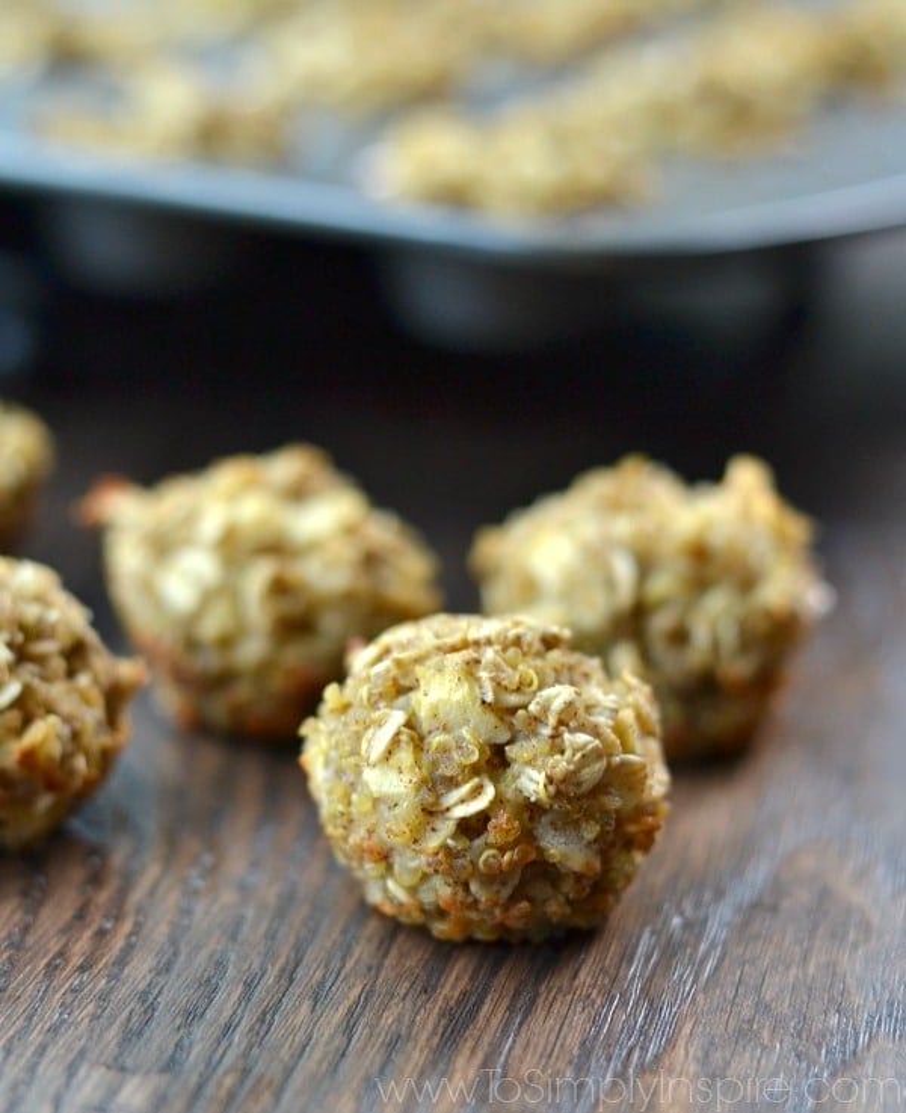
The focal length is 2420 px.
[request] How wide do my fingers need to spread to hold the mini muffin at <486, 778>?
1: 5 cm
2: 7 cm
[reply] 1
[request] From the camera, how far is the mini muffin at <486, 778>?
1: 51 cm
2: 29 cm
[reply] 2
